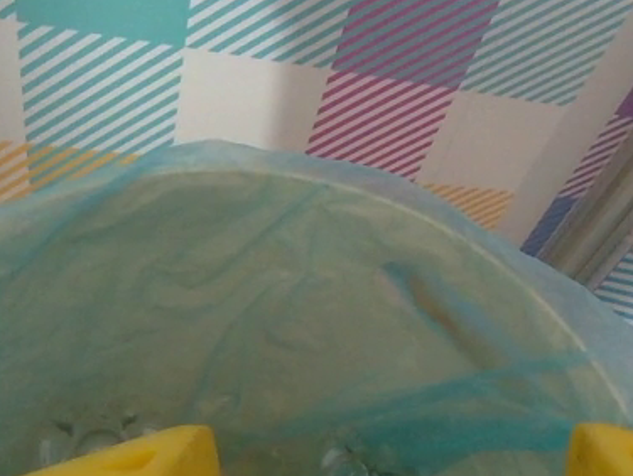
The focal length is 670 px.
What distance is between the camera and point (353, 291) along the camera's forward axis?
31.1 cm

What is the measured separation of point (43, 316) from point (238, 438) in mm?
171

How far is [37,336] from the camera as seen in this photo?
0.246m

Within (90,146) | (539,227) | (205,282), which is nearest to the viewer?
(205,282)

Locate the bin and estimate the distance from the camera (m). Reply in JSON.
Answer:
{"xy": [189, 292], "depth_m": 0.307}

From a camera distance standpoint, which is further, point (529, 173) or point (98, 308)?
point (529, 173)

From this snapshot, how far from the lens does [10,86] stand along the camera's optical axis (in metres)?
0.397

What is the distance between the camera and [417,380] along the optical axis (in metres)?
0.317

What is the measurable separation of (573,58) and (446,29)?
94mm

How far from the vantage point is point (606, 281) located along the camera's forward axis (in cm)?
54.1

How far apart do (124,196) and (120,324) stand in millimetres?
70

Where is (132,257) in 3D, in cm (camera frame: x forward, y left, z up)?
(26.9, 7.1, -0.7)

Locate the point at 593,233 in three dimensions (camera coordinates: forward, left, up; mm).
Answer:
(525, -227, 3)

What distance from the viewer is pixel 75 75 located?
39.5 cm

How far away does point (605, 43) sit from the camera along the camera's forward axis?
41.3cm

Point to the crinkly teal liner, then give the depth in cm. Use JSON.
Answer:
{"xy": [493, 429], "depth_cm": 29.0}

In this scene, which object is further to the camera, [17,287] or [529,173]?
[529,173]

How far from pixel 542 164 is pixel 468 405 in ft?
0.846

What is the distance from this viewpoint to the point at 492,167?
0.491m
